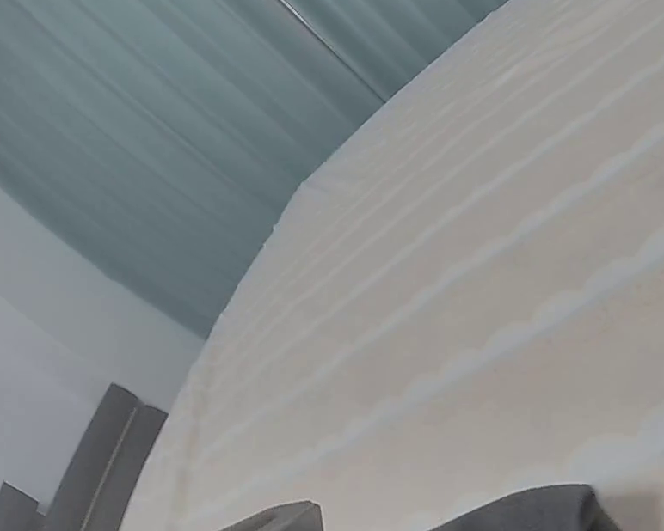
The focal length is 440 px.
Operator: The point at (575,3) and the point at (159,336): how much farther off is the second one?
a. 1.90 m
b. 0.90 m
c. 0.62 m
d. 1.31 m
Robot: a.
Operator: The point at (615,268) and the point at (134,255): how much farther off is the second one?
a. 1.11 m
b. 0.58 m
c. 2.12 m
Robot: c.
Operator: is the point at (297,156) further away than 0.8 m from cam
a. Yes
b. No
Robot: a.
